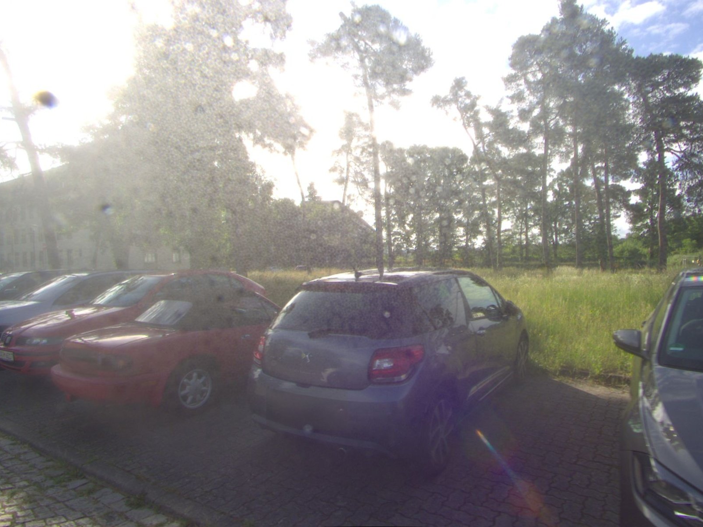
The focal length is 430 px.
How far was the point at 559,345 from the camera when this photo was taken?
6111mm

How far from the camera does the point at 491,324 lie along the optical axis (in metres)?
4.10

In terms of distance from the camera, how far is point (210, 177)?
15671 mm

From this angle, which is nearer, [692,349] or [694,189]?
[692,349]

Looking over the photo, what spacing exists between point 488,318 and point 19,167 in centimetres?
3285

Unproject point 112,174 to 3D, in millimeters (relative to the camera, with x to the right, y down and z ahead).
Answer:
(-7293, -2607, 13614)

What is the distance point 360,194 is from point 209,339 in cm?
5588

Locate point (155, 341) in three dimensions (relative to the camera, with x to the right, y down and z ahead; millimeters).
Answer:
(-1907, 731, 4304)

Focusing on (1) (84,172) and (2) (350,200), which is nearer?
(1) (84,172)

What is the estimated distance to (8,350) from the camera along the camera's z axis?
581 centimetres

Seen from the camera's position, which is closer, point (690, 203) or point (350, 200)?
point (690, 203)

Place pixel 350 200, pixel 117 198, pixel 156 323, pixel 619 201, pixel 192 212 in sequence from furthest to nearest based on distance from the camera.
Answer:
pixel 350 200, pixel 619 201, pixel 117 198, pixel 192 212, pixel 156 323

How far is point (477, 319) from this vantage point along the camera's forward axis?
3.88 meters

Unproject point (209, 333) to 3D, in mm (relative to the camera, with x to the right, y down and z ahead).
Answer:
(-1512, 730, 4685)

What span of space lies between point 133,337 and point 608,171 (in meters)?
44.2

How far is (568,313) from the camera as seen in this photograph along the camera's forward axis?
8.63 metres

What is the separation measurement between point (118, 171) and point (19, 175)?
66.5 feet

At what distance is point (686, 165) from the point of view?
36801 mm

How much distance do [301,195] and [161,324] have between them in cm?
4101

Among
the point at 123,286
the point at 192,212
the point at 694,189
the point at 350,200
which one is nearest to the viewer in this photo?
the point at 123,286

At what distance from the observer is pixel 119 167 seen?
1383cm

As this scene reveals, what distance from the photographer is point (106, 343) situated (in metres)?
4.26

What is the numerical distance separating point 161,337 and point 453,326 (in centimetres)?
287
